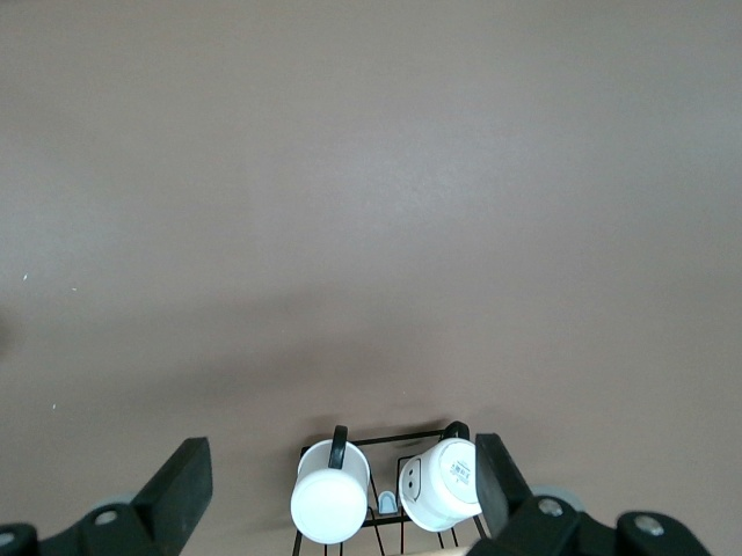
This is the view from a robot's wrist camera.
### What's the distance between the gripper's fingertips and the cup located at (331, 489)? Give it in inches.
~15 in

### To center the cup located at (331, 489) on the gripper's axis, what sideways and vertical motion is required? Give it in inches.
1 in left, 9 in down

